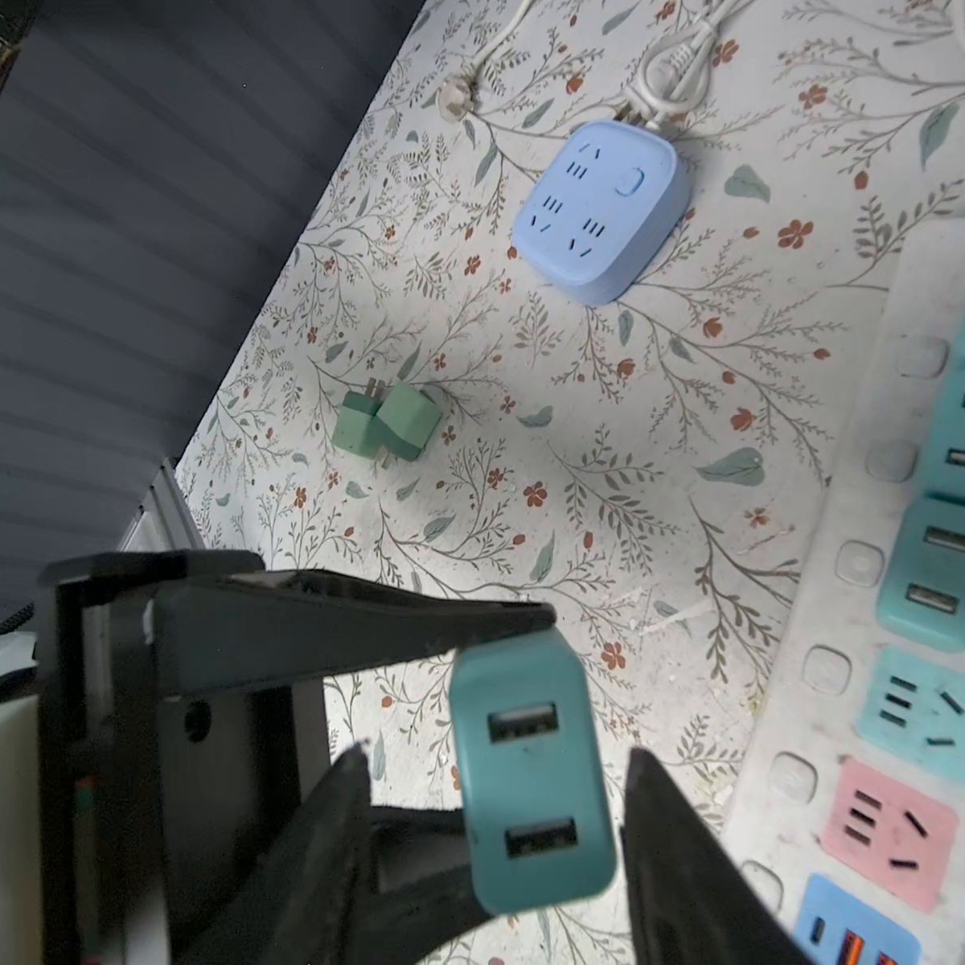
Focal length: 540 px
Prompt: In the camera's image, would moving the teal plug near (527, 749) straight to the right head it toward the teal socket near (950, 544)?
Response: yes

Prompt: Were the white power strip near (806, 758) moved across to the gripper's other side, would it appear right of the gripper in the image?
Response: no

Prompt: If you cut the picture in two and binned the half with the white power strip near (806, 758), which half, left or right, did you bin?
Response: right

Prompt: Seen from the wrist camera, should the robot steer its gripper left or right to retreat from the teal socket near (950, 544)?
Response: left

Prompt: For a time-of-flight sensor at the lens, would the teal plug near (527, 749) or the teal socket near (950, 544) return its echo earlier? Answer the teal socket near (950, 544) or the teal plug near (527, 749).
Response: the teal plug

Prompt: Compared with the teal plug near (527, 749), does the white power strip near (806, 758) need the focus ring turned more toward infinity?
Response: yes

